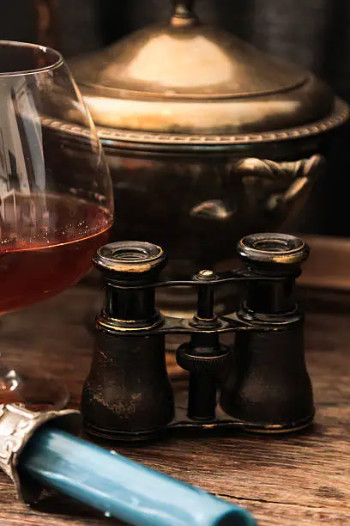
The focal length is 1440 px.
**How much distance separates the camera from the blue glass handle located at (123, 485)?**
Approximately 63.7cm.

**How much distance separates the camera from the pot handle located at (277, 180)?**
Approximately 79.7cm.

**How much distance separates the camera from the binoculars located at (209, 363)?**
Approximately 71.4cm.

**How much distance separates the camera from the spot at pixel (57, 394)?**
Approximately 76.8cm.

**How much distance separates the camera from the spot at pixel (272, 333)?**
Approximately 72.1cm.

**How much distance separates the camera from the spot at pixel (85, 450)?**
Approximately 65.5cm.

